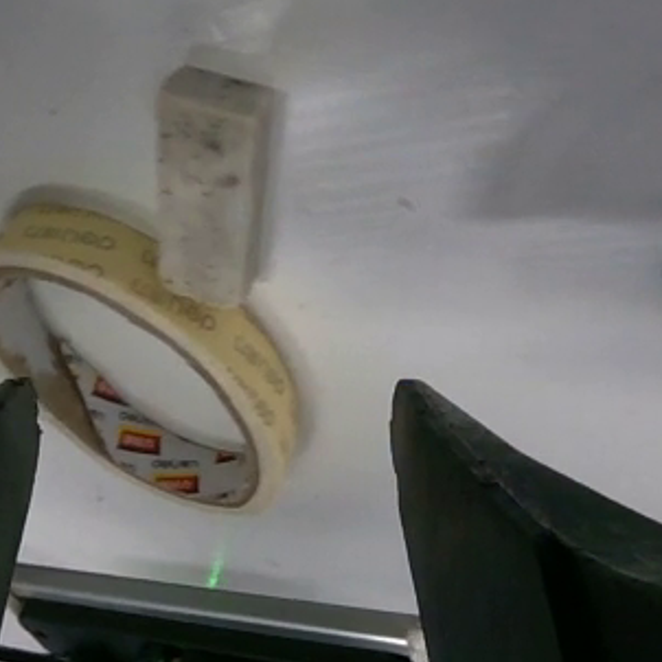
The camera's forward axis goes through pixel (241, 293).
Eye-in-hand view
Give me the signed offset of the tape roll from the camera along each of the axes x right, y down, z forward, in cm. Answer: (-2.9, 1.6, 24.3)
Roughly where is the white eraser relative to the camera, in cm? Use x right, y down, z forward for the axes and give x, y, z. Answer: (-0.4, -2.3, 17.2)
